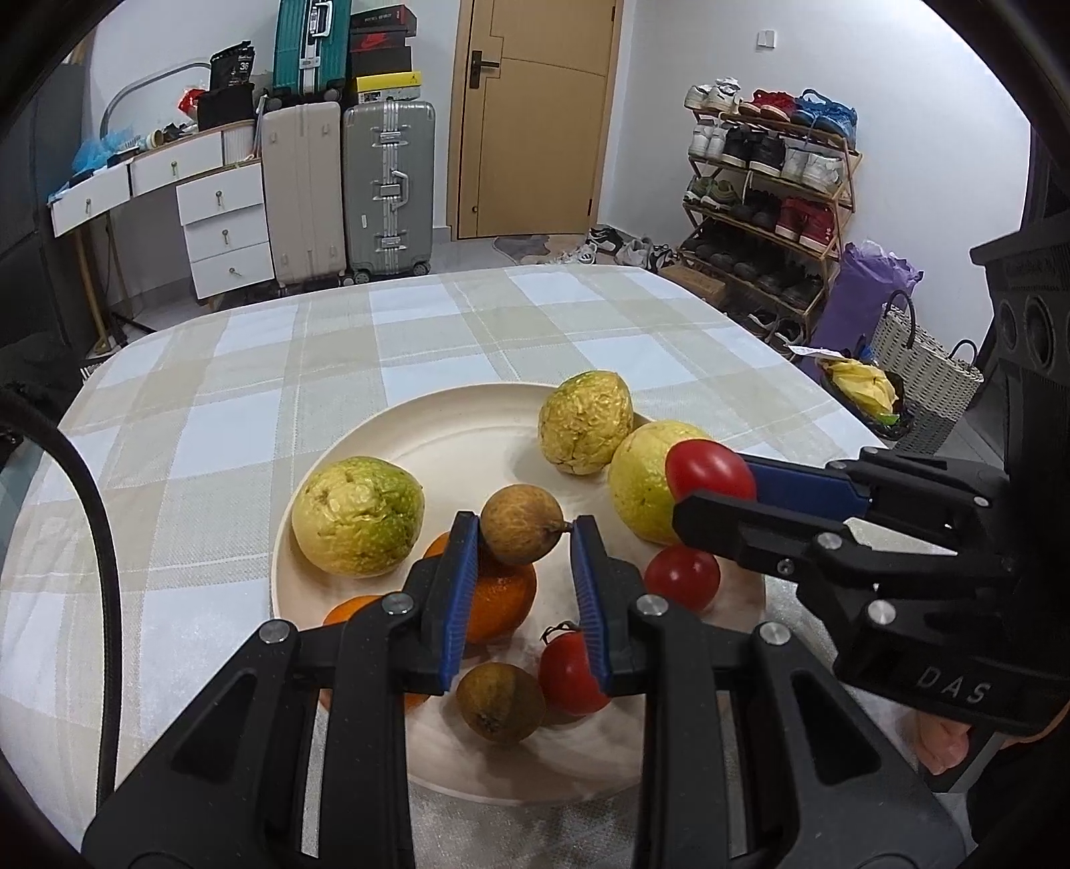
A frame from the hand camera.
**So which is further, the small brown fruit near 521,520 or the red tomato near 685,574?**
the red tomato

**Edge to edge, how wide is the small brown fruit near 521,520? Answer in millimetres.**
24 mm

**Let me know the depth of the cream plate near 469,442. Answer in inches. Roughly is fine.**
8 in

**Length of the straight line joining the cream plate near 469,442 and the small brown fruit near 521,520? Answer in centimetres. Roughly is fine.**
11 cm

